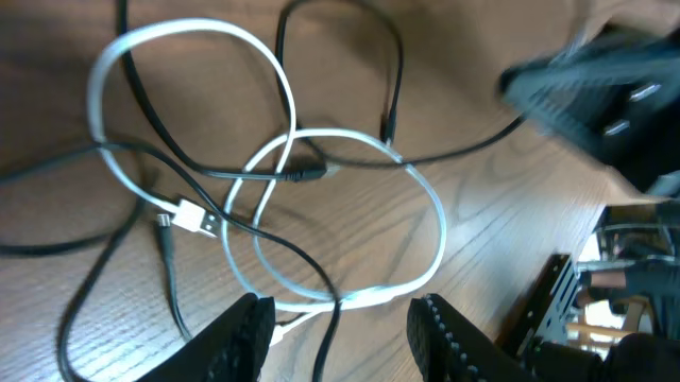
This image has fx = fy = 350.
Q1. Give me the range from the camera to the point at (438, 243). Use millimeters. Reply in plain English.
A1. The point at (438, 243) sits 346 millimeters from the camera.

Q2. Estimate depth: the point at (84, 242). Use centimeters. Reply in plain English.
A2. Measured from the camera, the point at (84, 242) is 16.5 centimeters away.

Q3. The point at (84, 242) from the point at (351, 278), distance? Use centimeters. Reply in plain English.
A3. A string stretched from the point at (84, 242) to the point at (351, 278) would measure 17.4 centimeters.

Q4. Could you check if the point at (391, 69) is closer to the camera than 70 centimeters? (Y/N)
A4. Y

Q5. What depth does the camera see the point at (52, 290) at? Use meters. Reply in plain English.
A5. From the viewpoint of this photo, the point at (52, 290) is 0.156 meters away.

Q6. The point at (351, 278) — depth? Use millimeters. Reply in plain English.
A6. Relative to the camera, the point at (351, 278) sits at a depth of 270 millimeters.

